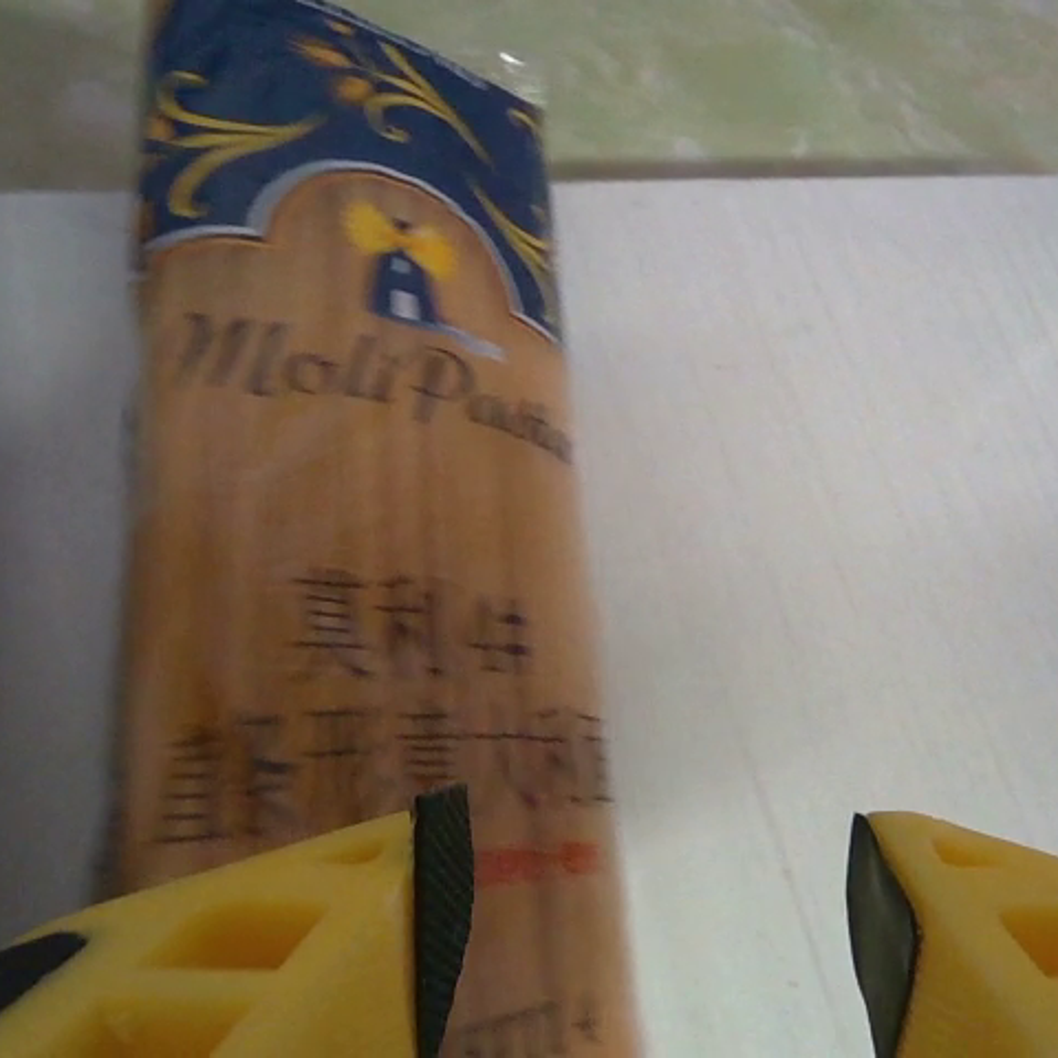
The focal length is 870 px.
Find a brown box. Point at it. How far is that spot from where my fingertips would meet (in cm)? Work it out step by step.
Where the fingertips would meet: at (660, 799), depth: about 9.5 cm
Brown box: at (353, 574), depth: about 12.4 cm
Ahead = object depth - fingertip depth = 12.4 - 9.5 = 2.9 cm
Right of the fingertips: about -4.4 cm
Down from the fingertips: about -2.3 cm
Total distance = sqrt(ahead^2 + right^2 + down^2) = sqrt(2.9^2 + (-4.4)^2 + (-2.3)^2) = 5.7 cm
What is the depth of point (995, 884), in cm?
7.2
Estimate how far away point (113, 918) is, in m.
0.066
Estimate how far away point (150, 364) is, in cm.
12.5
